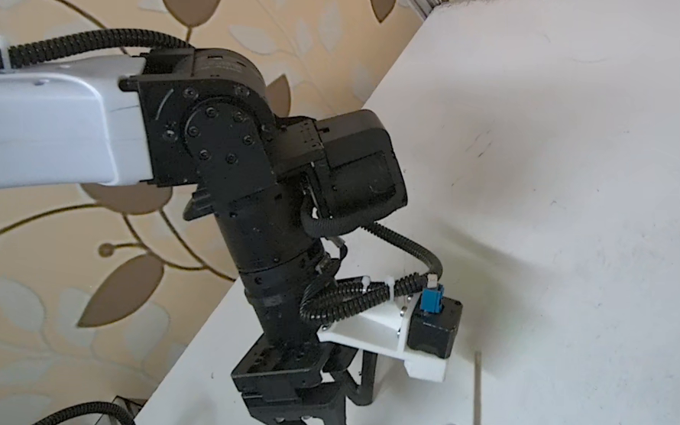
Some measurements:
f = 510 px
Tell me the distance between the spot at pixel (517, 384) and the spot at pixel (601, 40). [centimeters] Roughly is fine.
That's roughly 35 centimeters.
Tell me the distance between the spot at pixel (608, 66) and the spot at pixel (471, 384). [centimeters] Roughly is fine.
That's roughly 32 centimeters.
Tell me the distance between the spot at pixel (634, 47) and the spot at pixel (27, 128). [centimeters] Roughly is fine.
That's roughly 47 centimeters.
Work out which of the spot at pixel (27, 128) and the spot at pixel (517, 384) is closer to the camera.
The nearer one is the spot at pixel (27, 128).
In this picture, how far from the camera is the spot at pixel (111, 176)? [centimeters] Roughly is fine.
About 31 centimeters from the camera.
